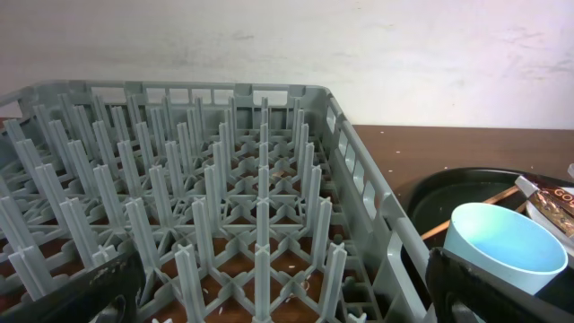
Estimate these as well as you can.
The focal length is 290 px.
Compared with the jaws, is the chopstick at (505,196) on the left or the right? Aligning the TCP with the chopstick at (505,196) requires a shift to the right.
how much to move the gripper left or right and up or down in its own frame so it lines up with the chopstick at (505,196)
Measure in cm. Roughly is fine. The sideways and vertical offset from the gripper's axis to the chopstick at (505,196) is 31cm right and 15cm down.
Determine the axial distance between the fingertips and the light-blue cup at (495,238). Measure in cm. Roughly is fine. The light-blue cup at (495,238) lies ahead of the gripper tips, along the gripper axis, by 14cm.
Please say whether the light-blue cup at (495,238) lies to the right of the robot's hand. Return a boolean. True
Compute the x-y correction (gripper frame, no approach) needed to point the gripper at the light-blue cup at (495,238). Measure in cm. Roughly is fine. In the end effector's frame, pointing the fingers straight at the light-blue cup at (495,238) calls for a shift of 19cm right and 11cm down.
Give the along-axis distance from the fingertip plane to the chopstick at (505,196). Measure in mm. The approach depth from the fingertips to the chopstick at (505,196) is about 281mm.
